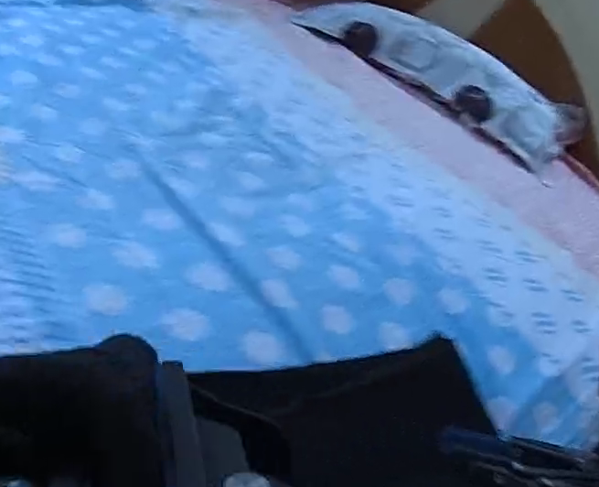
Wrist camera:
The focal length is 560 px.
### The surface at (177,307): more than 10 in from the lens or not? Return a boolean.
true

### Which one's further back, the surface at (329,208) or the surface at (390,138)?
the surface at (390,138)

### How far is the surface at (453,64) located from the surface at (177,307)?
33.8 in

